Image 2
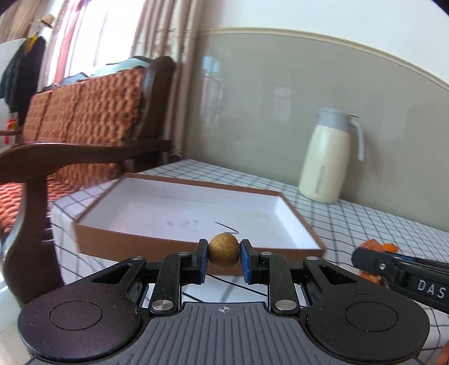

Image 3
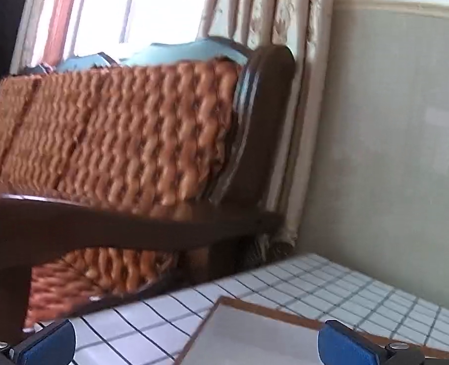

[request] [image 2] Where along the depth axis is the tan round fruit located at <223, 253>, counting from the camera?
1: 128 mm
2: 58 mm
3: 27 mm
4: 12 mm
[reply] 1
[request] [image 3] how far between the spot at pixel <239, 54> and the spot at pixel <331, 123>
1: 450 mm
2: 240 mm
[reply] 2
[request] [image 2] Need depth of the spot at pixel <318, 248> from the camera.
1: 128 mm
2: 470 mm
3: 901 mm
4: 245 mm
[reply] 4
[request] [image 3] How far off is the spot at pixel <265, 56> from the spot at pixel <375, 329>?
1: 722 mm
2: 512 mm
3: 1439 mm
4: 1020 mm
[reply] 2
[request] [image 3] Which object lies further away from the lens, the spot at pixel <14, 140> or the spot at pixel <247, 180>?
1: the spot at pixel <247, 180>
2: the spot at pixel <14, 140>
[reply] 2
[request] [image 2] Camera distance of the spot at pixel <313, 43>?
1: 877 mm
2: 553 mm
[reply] 2
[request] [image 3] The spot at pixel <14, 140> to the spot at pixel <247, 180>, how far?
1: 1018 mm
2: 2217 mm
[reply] 1
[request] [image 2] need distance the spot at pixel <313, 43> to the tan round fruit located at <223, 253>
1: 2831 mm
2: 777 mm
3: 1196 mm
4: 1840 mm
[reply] 2
